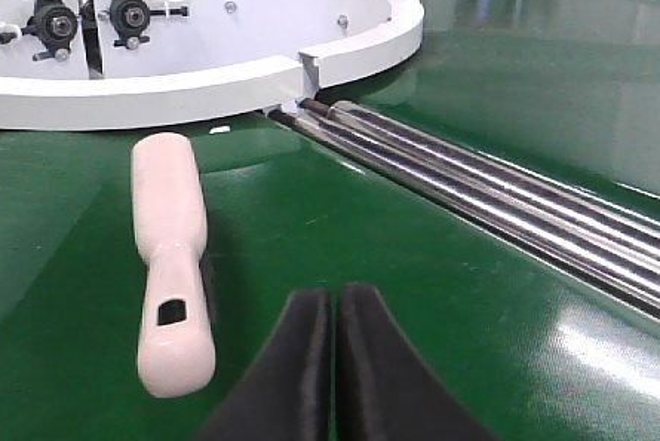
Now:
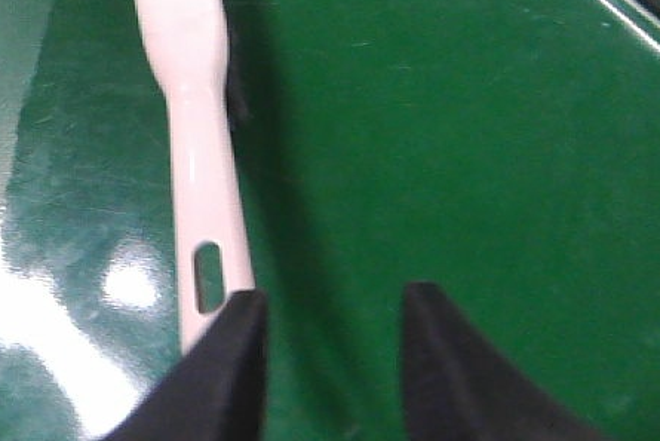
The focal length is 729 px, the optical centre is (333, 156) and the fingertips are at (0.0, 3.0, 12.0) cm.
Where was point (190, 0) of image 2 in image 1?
[180, 205]
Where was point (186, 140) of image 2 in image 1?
[162, 264]
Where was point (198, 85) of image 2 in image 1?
[177, 242]
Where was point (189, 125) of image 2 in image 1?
[166, 259]
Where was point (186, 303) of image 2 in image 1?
[147, 326]
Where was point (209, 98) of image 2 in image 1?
[186, 249]
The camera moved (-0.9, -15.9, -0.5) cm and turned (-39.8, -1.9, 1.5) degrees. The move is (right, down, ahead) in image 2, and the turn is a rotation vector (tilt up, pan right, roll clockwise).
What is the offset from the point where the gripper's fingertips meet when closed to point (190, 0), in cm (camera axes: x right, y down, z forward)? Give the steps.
Match in image 1: (180, 205)
Lens distortion: small
Without the rotation = (180, 205) rotated by (39.8, 1.9, -1.5) degrees = (168, -366)
Shift in y = -366 - 0 = -366 px
Pixels from centre = -366 - 156 = -522 px
Depth = (focal length * move down - pixels from centre * move ahead) / shift = (729 * (-15.9) - (-522) * (-0.5)) / (-366) = (-11591.1 - 261) / (-366) = -11852.1 / (-366) = 32.4 cm
Right of the camera = (x - centre x) * depth / focal length = (190 - 333) * 32.4 / 729 = -6.4 cm
Down from the camera = (y - centre y) * depth / focal length = (0 - 156) * 32.4 / 729 = -6.9 cm
Offset = (right, down, depth) - fingertips = (-6.4, -6.9, 32.4) - (0.0, 3.0, 12.0) = (-6.4, -9.9, 20.4) cm
Between the fingers? no
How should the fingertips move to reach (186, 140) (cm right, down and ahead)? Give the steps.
Match in image 1: (162, 264)
Lens distortion: small
Without the rotation = (162, 264) rotated by (39.8, 1.9, -1.5) degrees = (160, -282)
Shift in y = -282 - 140 = -422 px
Pixels from centre = -282 - 156 = -438 px
Depth = (focal length * move down - pixels from centre * move ahead) / shift = (729 * (-15.9) - (-438) * (-0.5)) / (-422) = (-11591.1 - 219) / (-422) = -11810.1 / (-422) = 28.0 cm
Right of the camera = (x - centre x) * depth / focal length = (186 - 333) * 28.0 / 729 = -5.6 cm
Down from the camera = (y - centre y) * depth / focal length = (140 - 156) * 28.0 / 729 = -0.6 cm
Offset = (right, down, depth) - fingertips = (-5.6, -0.6, 28.0) - (0.0, 3.0, 12.0) = (-5.6, -3.6, 16.0) cm
Between the fingers? no
